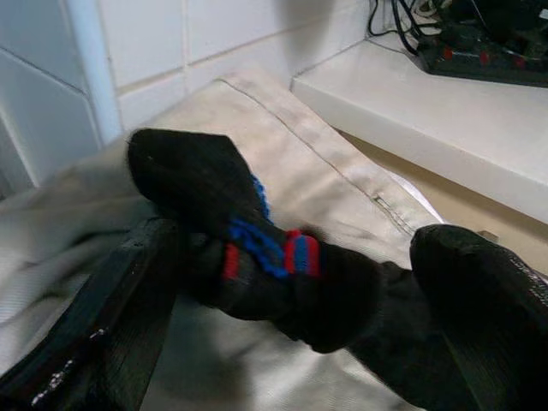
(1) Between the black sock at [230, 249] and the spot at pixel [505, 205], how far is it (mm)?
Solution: roughly 347 millimetres
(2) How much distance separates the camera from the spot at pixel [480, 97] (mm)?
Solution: roughly 430 millimetres
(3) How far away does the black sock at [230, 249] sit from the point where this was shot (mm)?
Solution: roughly 106 millimetres
